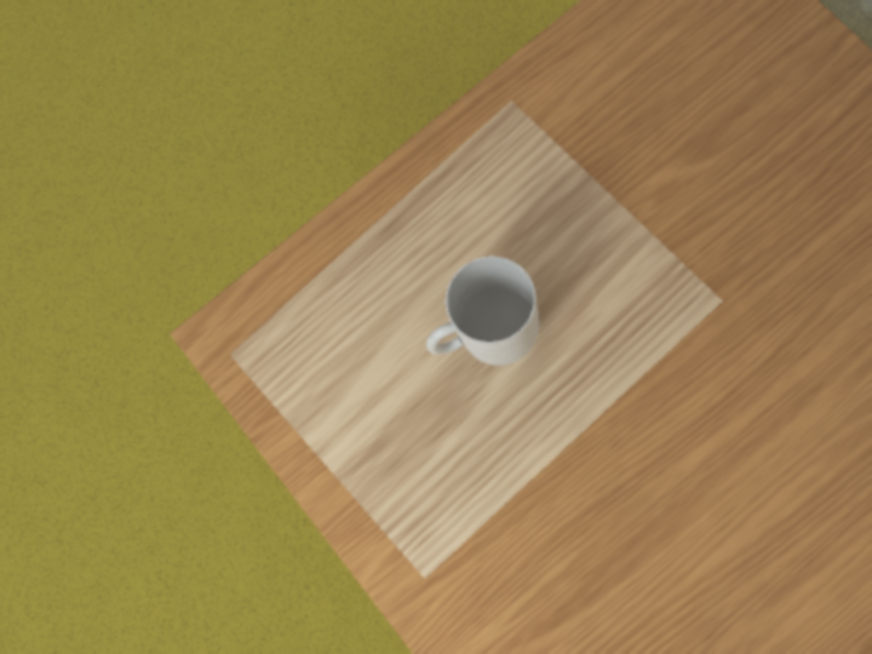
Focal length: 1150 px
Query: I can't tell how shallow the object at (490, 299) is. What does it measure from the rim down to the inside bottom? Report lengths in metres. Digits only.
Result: 0.096
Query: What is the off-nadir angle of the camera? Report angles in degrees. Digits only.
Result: 16
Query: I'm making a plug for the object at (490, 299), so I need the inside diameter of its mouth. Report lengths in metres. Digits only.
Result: 0.076
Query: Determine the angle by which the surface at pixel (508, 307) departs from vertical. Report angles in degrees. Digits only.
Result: 90
